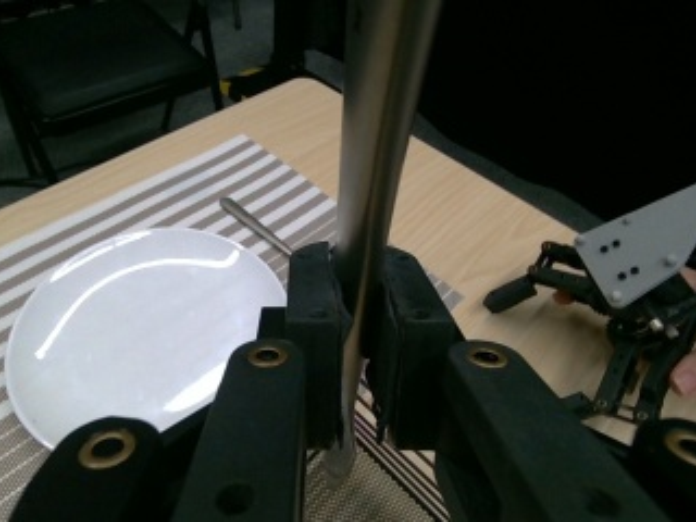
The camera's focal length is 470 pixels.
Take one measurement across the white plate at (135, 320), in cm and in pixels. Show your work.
Real span ≈ 19.8 cm
Edges: (13, 408), (258, 258)
Span in the image = √((258 − 13)² + (408 − 258)²) = 287 px
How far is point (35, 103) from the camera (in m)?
0.902
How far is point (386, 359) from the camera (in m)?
0.085
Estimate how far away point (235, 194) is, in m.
0.465
